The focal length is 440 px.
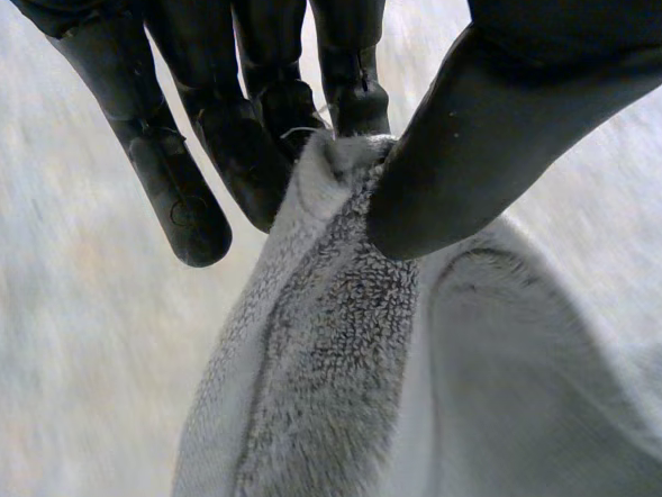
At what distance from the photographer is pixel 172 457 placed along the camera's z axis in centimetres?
50.4

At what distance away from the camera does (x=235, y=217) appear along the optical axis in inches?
21.93

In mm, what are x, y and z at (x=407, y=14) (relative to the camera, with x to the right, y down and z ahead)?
(116, -356, 671)

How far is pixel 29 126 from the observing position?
0.501 meters

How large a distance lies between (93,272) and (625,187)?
2.725 feet

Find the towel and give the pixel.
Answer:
(342, 355)

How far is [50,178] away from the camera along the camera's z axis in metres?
0.502

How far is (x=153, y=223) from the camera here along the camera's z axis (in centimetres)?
53.0

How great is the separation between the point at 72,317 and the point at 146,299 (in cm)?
8.0

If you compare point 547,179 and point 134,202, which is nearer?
point 134,202

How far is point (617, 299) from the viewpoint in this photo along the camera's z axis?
2.373 ft

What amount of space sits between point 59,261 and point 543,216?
2.227ft

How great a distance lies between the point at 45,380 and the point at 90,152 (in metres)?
0.263

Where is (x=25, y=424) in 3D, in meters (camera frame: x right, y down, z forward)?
(-0.328, 0.189, 0.466)

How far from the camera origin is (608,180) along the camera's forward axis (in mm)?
747

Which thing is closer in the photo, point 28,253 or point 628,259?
point 28,253

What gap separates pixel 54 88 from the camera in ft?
1.683
